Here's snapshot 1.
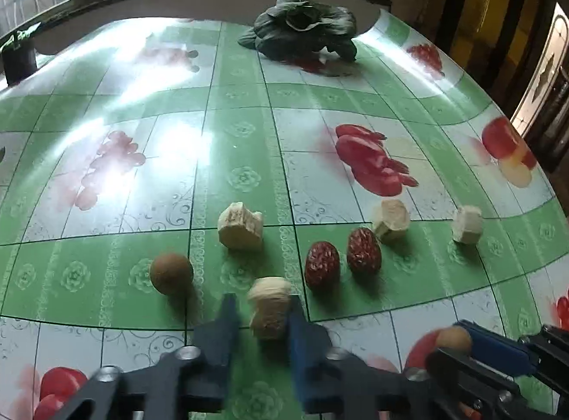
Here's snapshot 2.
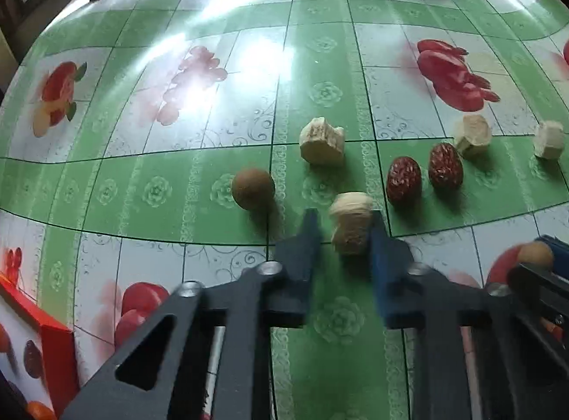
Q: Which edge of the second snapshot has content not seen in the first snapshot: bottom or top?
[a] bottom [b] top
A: a
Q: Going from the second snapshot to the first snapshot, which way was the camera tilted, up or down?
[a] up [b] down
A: a
